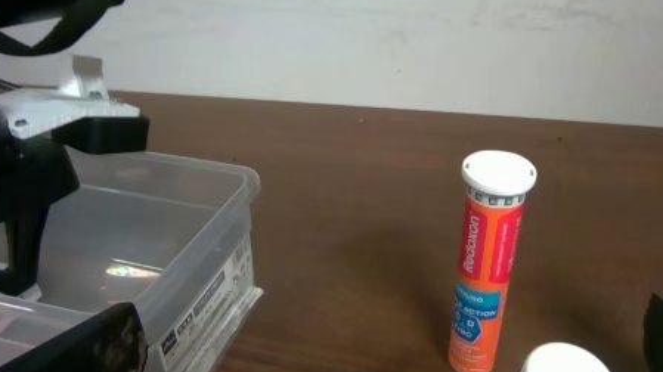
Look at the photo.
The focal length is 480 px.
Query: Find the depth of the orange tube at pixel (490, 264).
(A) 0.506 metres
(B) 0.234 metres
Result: B
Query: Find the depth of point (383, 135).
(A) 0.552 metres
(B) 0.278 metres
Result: A
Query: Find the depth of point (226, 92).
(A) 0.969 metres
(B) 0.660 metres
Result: B
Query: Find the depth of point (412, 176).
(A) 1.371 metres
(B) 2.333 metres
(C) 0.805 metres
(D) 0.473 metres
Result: D
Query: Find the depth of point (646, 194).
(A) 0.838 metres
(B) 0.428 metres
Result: B
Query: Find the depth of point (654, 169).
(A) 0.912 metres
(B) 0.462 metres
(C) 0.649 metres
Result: B
